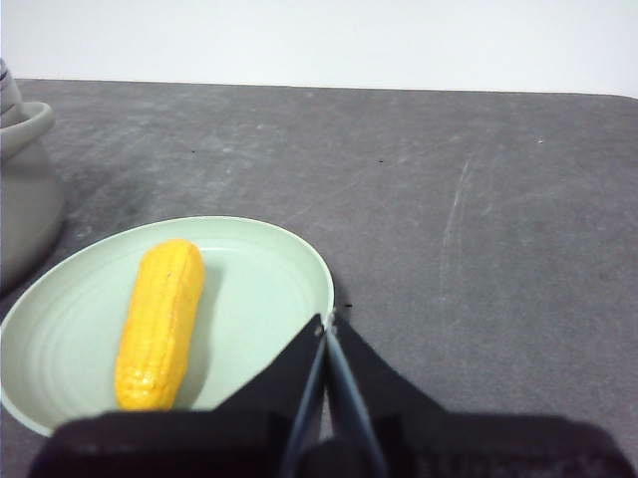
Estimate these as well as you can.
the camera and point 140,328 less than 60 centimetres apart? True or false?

True.

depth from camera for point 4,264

Approximately 30.1 centimetres.

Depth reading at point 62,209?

Close to 36.4 centimetres.

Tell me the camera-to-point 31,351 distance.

26.8 centimetres, roughly.

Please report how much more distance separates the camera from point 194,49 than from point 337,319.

Just about 63.8 centimetres.

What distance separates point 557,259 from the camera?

Its depth is about 35.0 centimetres.

